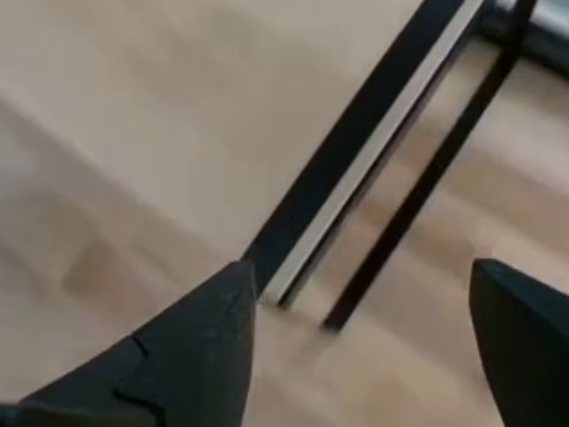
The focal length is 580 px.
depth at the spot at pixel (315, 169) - 0.171 m
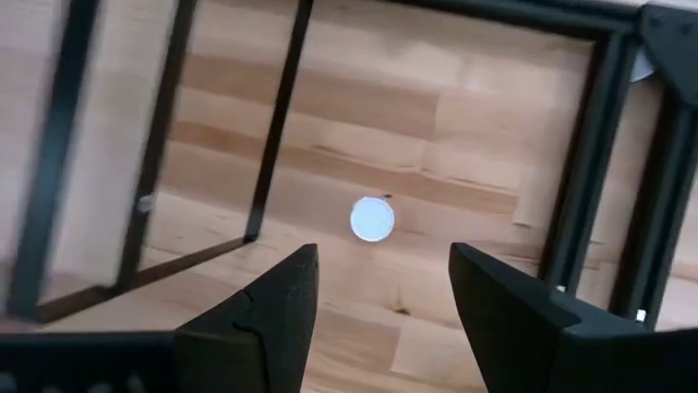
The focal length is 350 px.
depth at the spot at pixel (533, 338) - 0.064 m
